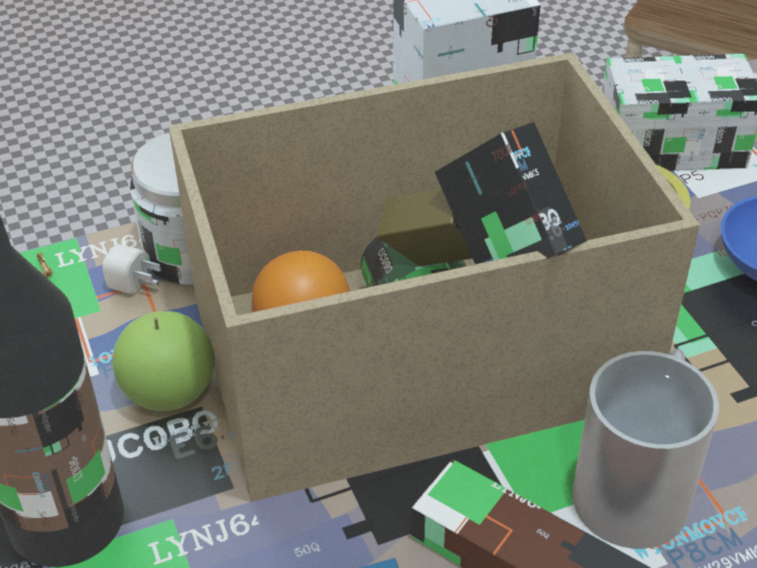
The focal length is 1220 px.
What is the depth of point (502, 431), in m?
0.848
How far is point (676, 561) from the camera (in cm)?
78.3
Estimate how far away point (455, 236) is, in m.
0.809
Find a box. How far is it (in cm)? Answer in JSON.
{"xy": [423, 228], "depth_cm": 81.1}
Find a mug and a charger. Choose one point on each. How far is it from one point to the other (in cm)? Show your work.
Mug: pixel (636, 473), depth: about 73.7 cm
Charger: pixel (128, 269), depth: about 93.9 cm
Difference in the image plane: about 37.1 cm
Depth difference = 93.9 - 73.7 = 20.2 cm
Total distance = sqrt(difference in the image plane^2 + depth difference^2) = sqrt(37.1^2 + 20.2^2) = 42.2 cm
